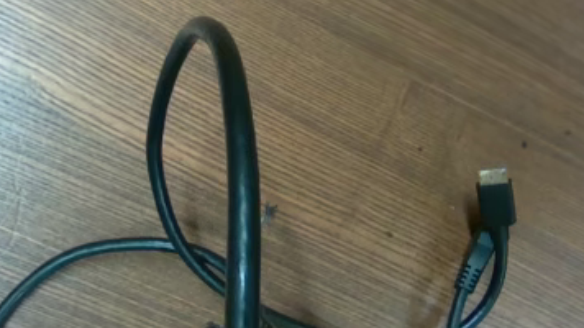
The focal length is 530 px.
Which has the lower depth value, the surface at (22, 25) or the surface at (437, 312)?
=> The surface at (22, 25).
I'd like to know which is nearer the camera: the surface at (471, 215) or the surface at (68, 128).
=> The surface at (68, 128).
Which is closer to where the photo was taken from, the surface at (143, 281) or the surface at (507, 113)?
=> The surface at (143, 281).
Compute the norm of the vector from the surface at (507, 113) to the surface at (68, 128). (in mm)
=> 230 mm.
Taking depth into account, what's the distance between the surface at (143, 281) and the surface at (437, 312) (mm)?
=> 146 mm.
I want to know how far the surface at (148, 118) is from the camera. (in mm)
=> 243 mm.
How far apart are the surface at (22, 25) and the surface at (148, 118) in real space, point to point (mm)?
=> 71 mm.
